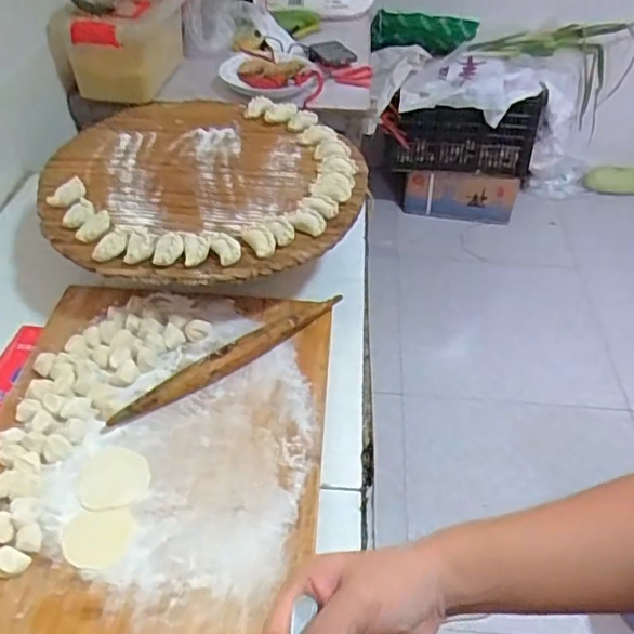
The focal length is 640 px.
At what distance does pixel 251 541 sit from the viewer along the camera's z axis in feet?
2.059

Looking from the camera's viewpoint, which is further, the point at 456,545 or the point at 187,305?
the point at 187,305

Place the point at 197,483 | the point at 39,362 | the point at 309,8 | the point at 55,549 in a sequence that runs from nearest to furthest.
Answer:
the point at 55,549, the point at 197,483, the point at 39,362, the point at 309,8

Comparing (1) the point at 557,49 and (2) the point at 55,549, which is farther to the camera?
(1) the point at 557,49

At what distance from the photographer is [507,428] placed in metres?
1.658

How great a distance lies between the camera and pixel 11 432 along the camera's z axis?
688 millimetres

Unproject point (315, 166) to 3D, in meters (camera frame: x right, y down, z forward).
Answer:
(-0.002, -0.228, 0.964)

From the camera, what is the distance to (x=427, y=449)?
1593 millimetres

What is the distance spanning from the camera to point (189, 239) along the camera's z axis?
0.805 meters

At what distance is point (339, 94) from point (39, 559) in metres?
1.124

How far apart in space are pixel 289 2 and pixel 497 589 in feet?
5.668

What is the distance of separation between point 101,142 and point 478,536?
881 millimetres

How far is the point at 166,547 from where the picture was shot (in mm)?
617

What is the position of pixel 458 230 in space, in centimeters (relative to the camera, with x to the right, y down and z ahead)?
(51.9, -31.6, 234.3)

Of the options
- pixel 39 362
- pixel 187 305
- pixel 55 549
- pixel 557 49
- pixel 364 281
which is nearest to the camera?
pixel 55 549

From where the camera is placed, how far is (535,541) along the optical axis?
0.371 metres

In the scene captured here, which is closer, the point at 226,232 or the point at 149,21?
the point at 226,232

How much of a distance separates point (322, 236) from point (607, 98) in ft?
5.950

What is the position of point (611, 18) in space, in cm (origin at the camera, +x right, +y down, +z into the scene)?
(93.8, -94.9, 202.9)

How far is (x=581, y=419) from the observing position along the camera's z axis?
167.4cm

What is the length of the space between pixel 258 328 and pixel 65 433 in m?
0.262

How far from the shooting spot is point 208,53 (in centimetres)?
153.4

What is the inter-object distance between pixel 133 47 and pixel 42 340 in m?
0.680
